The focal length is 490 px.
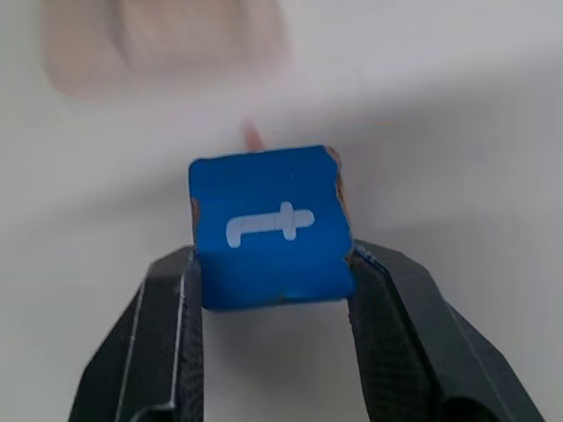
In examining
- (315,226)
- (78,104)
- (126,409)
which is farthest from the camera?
(78,104)

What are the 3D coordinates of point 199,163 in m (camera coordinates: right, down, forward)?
(-0.017, -0.010, 0.103)

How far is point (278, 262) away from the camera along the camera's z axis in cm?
9.3

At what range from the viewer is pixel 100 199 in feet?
0.382

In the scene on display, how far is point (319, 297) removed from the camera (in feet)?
0.302

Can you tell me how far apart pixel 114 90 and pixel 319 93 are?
0.055 meters

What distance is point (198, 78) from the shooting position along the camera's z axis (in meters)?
0.132

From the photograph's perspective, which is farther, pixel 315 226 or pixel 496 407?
pixel 315 226

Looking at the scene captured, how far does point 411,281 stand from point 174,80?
8.6 centimetres

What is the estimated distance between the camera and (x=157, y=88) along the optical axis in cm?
13.0

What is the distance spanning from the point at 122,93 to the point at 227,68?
0.029 metres

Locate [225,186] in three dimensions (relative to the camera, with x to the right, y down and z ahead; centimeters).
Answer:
(-1.2, -0.5, 10.0)

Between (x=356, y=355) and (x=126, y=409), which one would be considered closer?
(x=126, y=409)

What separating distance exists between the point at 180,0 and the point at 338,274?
9.4cm

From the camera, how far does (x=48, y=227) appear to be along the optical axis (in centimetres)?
11.2

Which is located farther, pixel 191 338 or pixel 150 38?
pixel 150 38

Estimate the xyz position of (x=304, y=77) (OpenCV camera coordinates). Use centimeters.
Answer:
(0.6, -3.6, 13.5)

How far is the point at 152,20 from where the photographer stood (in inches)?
5.36

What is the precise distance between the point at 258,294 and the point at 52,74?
0.286ft

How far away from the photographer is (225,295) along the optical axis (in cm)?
9.1

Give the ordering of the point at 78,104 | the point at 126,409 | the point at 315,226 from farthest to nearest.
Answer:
the point at 78,104 → the point at 315,226 → the point at 126,409

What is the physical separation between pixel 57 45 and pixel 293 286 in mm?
97

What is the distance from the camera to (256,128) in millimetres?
128
